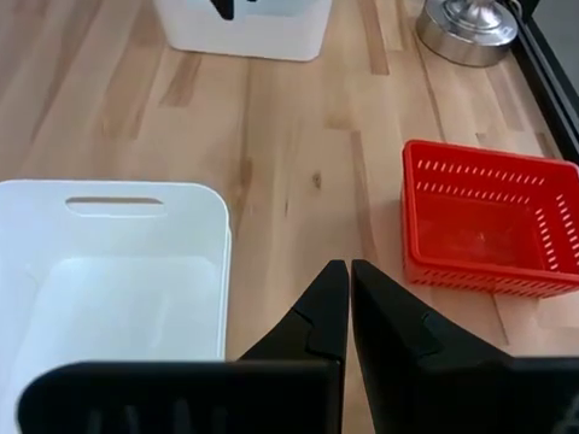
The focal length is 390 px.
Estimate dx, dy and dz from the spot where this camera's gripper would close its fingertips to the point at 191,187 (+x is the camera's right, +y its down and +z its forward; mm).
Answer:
(-75, -35, 125)

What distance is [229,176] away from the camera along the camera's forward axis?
36.7cm

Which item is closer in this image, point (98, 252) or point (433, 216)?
point (98, 252)

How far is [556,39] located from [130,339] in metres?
2.728

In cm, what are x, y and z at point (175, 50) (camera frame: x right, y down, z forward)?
(-13.0, -19.2, 46.4)

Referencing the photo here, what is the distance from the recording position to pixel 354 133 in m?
0.410

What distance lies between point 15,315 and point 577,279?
1.198 ft

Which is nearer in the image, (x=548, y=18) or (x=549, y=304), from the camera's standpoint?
(x=549, y=304)

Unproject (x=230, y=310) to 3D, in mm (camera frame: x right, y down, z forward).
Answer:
(-43, 70, 299)

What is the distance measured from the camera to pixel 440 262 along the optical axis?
26.4cm

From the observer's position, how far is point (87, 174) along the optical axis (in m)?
0.359

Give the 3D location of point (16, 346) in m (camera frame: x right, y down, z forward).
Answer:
(-0.165, 0.079, 0.251)

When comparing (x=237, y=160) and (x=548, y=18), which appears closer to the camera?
(x=237, y=160)

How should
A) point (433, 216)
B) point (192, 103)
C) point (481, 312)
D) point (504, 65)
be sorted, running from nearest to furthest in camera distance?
point (481, 312) < point (433, 216) < point (192, 103) < point (504, 65)

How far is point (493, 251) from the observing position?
33.7 cm

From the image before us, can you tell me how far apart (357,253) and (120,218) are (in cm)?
18.3

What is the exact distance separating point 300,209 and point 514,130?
27.3cm

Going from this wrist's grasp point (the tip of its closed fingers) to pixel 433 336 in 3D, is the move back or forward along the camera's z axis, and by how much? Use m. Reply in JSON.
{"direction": "back", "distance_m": 0.044}

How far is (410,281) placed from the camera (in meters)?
0.318

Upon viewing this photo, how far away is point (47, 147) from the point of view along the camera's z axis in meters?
0.372

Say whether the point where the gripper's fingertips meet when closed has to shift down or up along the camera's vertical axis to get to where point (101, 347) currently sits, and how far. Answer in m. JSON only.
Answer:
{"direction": "down", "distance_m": 0.067}

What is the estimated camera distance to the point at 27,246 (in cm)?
25.3

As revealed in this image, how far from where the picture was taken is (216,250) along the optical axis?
279 millimetres

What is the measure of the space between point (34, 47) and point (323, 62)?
12.55 inches

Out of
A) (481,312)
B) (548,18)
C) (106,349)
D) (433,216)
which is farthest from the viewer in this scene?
(548,18)

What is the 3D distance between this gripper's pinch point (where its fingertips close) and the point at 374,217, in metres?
0.252

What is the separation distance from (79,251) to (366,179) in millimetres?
245
